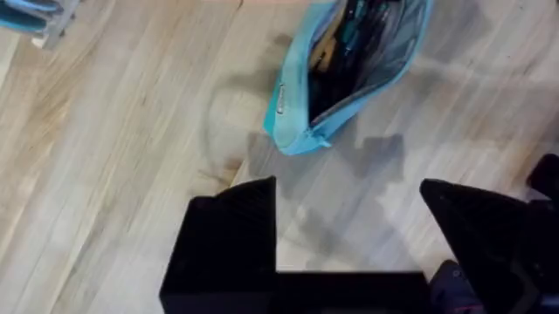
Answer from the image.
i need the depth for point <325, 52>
13.8 in
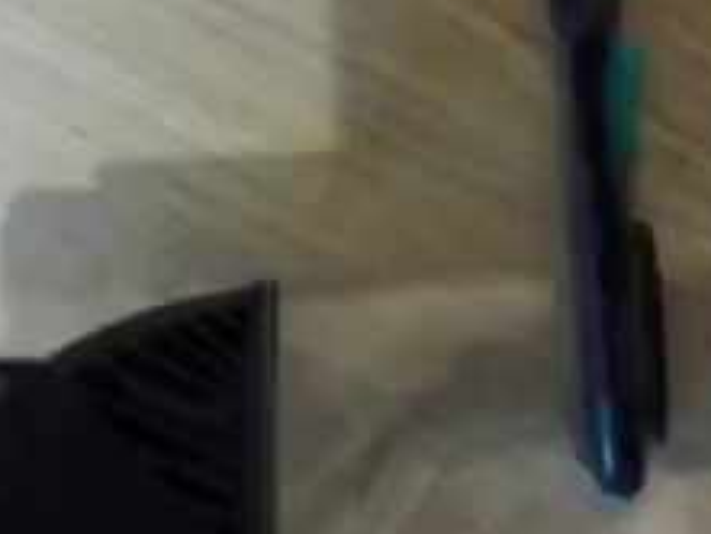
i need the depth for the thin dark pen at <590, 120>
8.1 in
